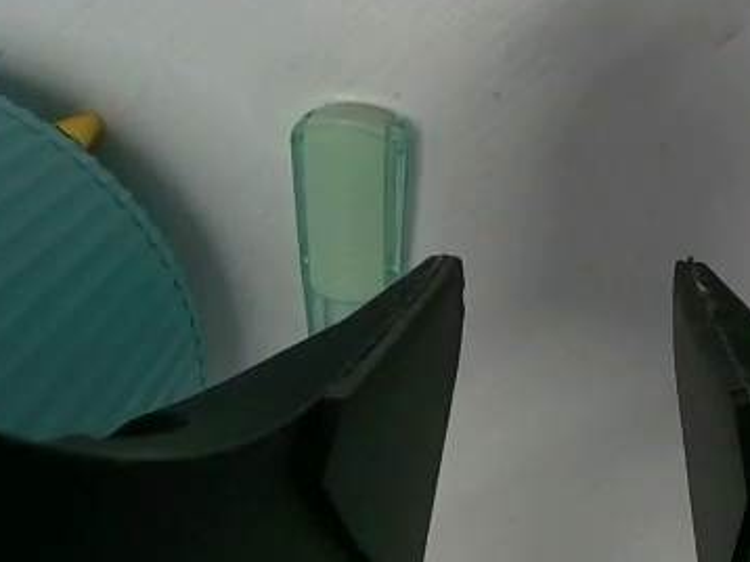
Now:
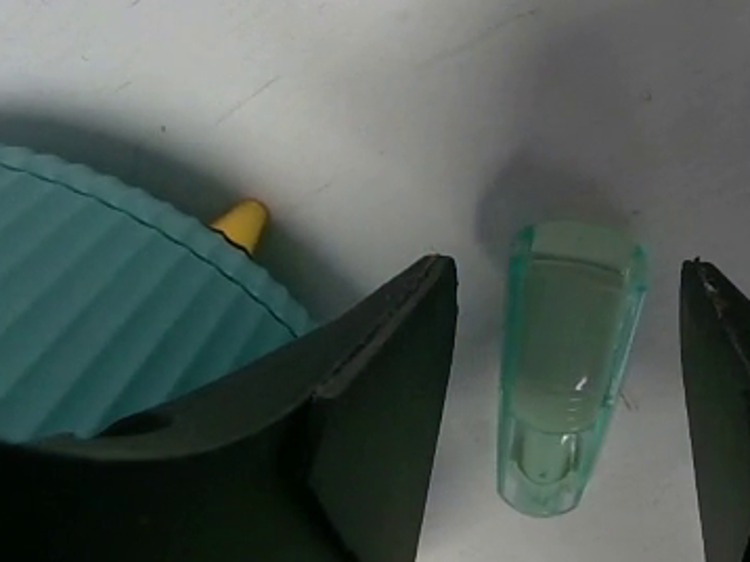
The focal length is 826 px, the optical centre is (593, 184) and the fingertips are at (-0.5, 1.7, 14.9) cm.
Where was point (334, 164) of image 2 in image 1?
[150, 71]
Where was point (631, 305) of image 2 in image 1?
[394, 166]
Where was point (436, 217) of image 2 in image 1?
[239, 113]
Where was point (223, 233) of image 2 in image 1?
[68, 135]
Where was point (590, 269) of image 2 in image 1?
[355, 137]
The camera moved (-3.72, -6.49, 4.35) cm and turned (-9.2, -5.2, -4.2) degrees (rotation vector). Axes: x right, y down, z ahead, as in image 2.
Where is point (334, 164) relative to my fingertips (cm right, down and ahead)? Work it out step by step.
Match in image 1: (150, 71)
Lens distortion: small
Without the rotation = (150, 71) rotated by (9.2, 5.2, 4.2) degrees = (242, -90)
Parallax in y = -90 - 164 = -254 px
Pixels from centre = -90 - 184 = -274 px
Depth = (focal length * move down - pixels from centre * move ahead) / parallax = (826 * (-6.49) - (-274) * 4.35) / (-254) = (-5360.74 - (-1191.9)) / (-254) = -4168.84 / (-254) = 16.4 cm
Right of the camera = (x - centre x) * depth / focal length = (334 - 593) * 16.4 / 826 = -5.1 cm
Down from the camera = (y - centre y) * depth / focal length = (164 - 184) * 16.4 / 826 = -0.4 cm
From the fingertips = (right, down, depth) - fingertips = (-5.1, -0.4, 16.4) - (-0.5, 1.7, 14.9) = (-4.6, -2.1, 1.5) cm
If I closed now, would that point be between the fingertips? no
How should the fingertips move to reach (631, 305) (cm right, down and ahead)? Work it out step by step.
Match in image 1: (394, 166)
Lens distortion: small
Without the rotation = (394, 166) rotated by (9.2, 5.2, 4.2) degrees = (476, 21)
Parallax in y = 21 - 305 = -284 px
Pixels from centre = 21 - 184 = -163 px
Depth = (focal length * move down - pixels from centre * move ahead) / parallax = (826 * (-6.49) - (-163) * 4.35) / (-284) = (-5360.74 - (-709.05)) / (-284) = -4651.69 / (-284) = 16.4 cm
Right of the camera = (x - centre x) * depth / focal length = (631 - 593) * 16.4 / 826 = 0.8 cm
Down from the camera = (y - centre y) * depth / focal length = (305 - 184) * 16.4 / 826 = 2.4 cm
From the fingertips = (right, down, depth) - fingertips = (0.8, 2.4, 16.4) - (-0.5, 1.7, 14.9) = (1.3, 0.7, 1.5) cm
If I closed now, would that point be between the fingertips? maybe
